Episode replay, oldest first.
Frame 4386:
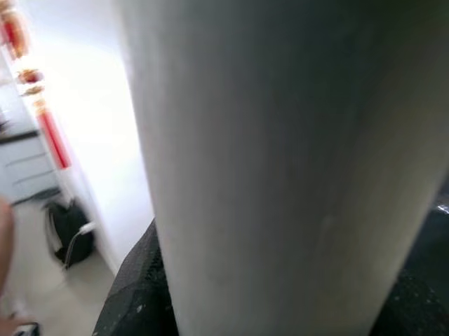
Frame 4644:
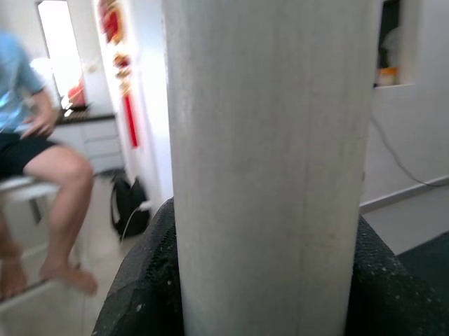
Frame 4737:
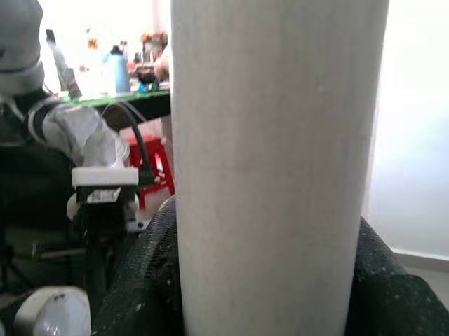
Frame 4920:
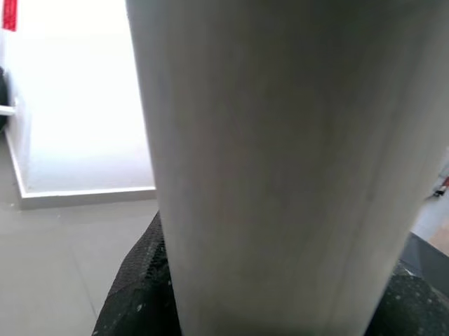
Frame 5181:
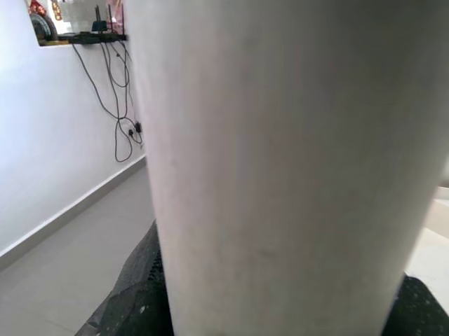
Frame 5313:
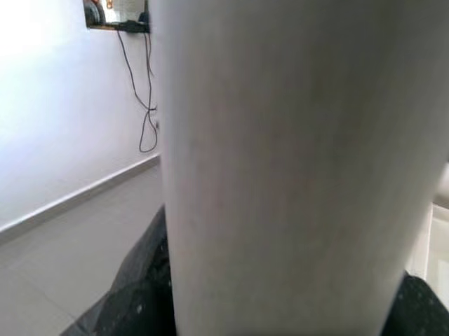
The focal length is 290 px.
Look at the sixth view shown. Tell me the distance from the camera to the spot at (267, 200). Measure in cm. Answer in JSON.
{"estimate_cm": 5.0}
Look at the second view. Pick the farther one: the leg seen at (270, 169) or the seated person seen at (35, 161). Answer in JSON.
{"estimate": "seated person"}
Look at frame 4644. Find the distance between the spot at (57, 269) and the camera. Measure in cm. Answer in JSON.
{"estimate_cm": 101.7}
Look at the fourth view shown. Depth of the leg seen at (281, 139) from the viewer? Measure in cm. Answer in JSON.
{"estimate_cm": 4.6}
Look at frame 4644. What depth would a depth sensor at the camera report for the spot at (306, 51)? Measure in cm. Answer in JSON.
{"estimate_cm": 4.8}
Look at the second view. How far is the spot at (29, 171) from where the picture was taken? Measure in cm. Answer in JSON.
{"estimate_cm": 94.9}
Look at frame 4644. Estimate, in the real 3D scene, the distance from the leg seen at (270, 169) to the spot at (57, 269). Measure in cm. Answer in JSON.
{"estimate_cm": 120.1}
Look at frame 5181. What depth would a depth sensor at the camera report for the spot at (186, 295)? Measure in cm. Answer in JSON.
{"estimate_cm": 6.0}
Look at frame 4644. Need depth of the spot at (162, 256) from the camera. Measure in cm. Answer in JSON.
{"estimate_cm": 6.1}
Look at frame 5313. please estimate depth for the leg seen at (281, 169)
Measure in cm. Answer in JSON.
{"estimate_cm": 4.7}
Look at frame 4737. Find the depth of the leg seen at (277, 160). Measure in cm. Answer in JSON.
{"estimate_cm": 4.9}
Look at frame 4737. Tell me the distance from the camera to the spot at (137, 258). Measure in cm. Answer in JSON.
{"estimate_cm": 6.4}
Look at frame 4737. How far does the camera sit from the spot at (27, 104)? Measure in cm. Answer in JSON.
{"estimate_cm": 32.0}
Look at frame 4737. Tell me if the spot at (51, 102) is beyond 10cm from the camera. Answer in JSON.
{"estimate": true}
